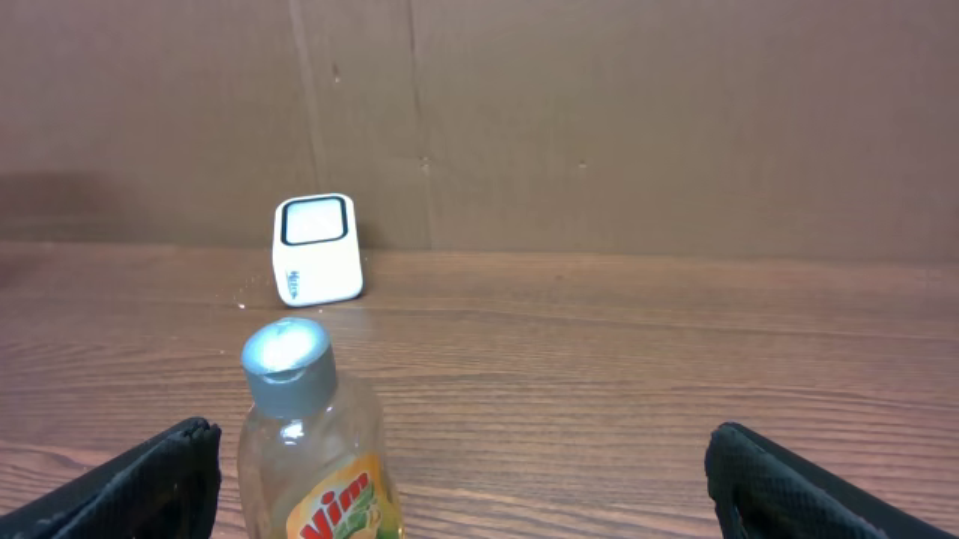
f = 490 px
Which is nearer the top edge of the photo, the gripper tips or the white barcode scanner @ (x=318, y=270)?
the white barcode scanner @ (x=318, y=270)
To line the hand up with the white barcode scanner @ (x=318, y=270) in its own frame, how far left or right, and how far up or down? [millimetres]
168 mm to the left, 143 mm down
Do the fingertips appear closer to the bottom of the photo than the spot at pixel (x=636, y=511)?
no
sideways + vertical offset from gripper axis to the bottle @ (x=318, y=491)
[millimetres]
58 mm to the left, 78 mm down
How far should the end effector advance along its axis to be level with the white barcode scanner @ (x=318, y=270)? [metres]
0.391 m
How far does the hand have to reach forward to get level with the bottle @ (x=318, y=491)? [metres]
0.056 m
